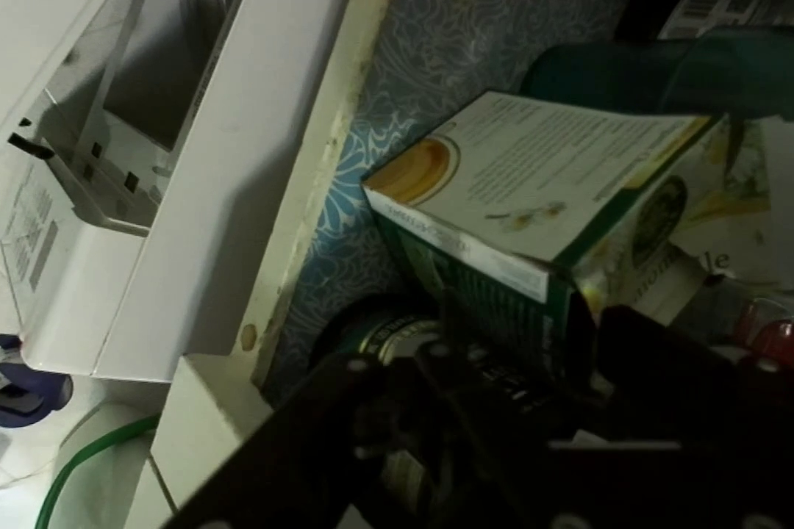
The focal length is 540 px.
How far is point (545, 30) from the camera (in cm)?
26.0
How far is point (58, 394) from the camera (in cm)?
46.1
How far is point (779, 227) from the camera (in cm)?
17.5
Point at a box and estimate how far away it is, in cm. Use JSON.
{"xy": [529, 204], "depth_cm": 17.1}
